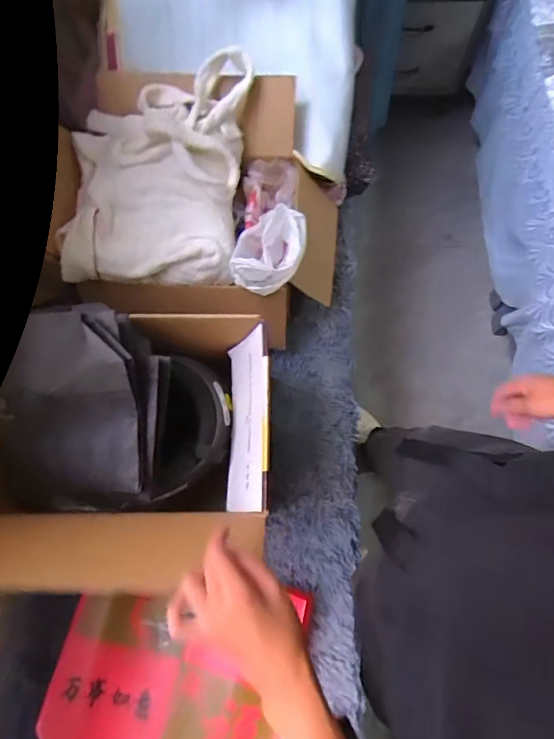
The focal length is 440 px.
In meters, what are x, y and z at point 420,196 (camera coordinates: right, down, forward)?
(0.507, -0.609, 1.564)

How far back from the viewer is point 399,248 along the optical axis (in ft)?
5.139

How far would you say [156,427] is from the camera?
1.917 ft

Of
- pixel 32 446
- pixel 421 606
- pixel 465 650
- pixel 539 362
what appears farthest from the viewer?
pixel 539 362

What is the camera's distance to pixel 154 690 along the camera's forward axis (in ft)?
2.411

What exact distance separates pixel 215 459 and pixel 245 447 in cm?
5.0

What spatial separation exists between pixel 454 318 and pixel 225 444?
117.7 cm

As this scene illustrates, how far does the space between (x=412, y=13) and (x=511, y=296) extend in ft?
3.310

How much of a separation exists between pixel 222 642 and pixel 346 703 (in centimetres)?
48.3

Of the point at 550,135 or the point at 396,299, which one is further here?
the point at 396,299

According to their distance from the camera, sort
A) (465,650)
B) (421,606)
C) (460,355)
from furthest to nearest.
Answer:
(460,355), (421,606), (465,650)

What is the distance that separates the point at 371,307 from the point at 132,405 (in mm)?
1115

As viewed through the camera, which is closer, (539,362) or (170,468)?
(170,468)

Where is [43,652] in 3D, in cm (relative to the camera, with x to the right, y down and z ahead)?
(-39.4, 47.7, 74.8)

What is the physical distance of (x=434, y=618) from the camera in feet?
1.070

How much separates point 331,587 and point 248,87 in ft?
2.979

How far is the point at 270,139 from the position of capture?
85.5cm

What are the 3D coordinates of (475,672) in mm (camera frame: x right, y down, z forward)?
(108, 164, 241)

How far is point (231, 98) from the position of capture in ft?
2.622

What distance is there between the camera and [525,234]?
47.70 inches

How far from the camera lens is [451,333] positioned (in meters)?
1.560

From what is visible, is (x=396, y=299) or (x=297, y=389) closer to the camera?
(x=297, y=389)

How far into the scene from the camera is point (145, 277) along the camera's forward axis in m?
0.777
